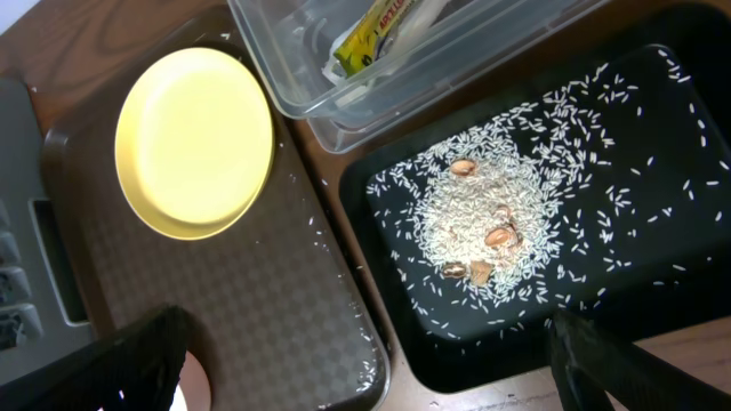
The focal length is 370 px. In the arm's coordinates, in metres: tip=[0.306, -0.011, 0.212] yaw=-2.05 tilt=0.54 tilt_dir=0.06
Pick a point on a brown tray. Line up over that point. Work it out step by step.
Brown tray: pixel (288, 347)
Going straight down, the gripper lands at: (442, 255)
Error right in the picture ≈ -0.141 m
Error up in the picture ≈ -0.093 m
Picture right, in the arm's axes = (cos(yaw), sin(yaw)) = (cos(-2.05), sin(-2.05)) = (-0.461, -0.887)
Picture up, in the arm's axes = (-sin(yaw), cos(yaw)) = (0.887, -0.461)
Move = error right × picture right + error up × picture up = -0.141 × (-0.461, -0.887) + (-0.093) × (0.887, -0.461) = (-0.017, 0.168) m
Goal = tip + move = (0.306, -0.011) + (-0.017, 0.168) = (0.289, 0.157) m
Length of the move = √((-0.017)² + 0.168²) = 0.169 m
Lined up before moving (within 0.02 m)? 0.169 ≥ 0.02, so no
